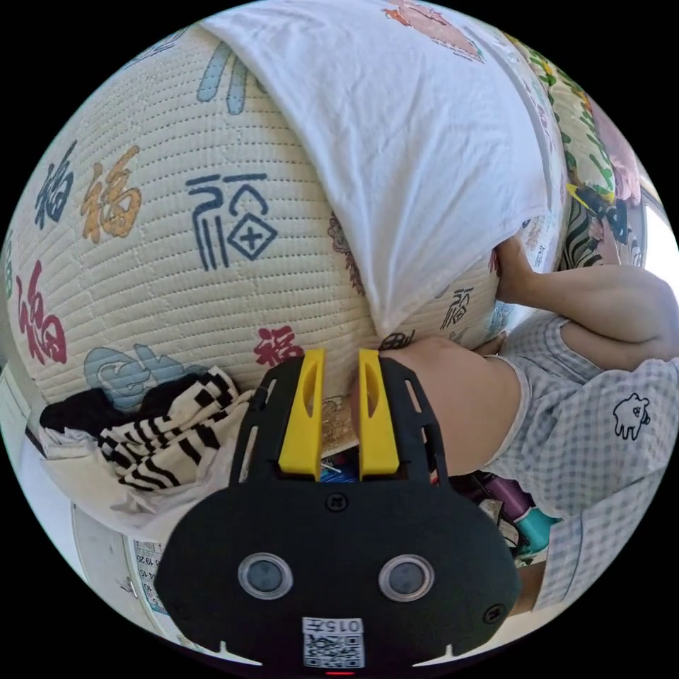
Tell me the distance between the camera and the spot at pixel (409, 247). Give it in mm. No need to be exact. 170
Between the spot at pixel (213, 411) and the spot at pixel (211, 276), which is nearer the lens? spot at pixel (211, 276)
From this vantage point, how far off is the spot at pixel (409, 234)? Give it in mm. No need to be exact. 163
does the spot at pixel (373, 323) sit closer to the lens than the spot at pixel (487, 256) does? yes
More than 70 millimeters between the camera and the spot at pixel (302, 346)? yes
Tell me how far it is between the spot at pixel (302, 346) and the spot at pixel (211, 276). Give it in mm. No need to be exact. 99
